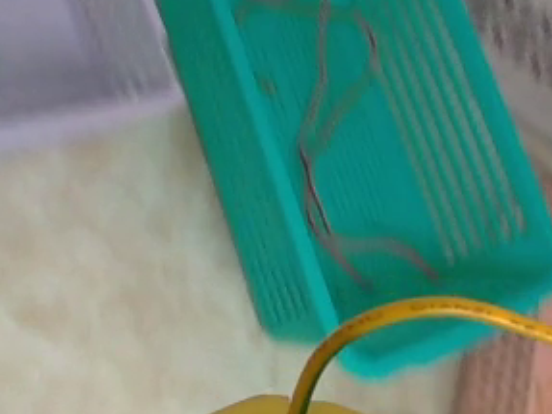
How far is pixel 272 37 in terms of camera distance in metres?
0.622

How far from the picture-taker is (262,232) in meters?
0.488

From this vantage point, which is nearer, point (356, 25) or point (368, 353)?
point (368, 353)

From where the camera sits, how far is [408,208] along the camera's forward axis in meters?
0.651

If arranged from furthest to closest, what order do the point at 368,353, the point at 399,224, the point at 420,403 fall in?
1. the point at 399,224
2. the point at 420,403
3. the point at 368,353

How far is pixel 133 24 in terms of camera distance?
1.527ft

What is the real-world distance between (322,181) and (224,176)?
0.109 meters

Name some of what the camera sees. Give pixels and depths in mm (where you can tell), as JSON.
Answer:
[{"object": "orange-yellow cable", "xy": [510, 318]}, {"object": "teal basket", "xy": [243, 214], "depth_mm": 511}]

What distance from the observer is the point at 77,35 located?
1.664 feet

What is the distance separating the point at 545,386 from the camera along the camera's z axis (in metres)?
0.692

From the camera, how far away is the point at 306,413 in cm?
8.4

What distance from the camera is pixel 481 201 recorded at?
0.620m

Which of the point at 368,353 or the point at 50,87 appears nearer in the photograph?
the point at 368,353

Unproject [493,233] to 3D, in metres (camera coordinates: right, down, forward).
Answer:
(0.177, 0.021, 0.616)

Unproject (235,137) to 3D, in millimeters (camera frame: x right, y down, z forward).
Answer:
(-26, -45, 492)

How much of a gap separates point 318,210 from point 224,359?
0.145 meters

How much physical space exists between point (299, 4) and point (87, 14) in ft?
0.708

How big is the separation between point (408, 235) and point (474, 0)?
24.7cm
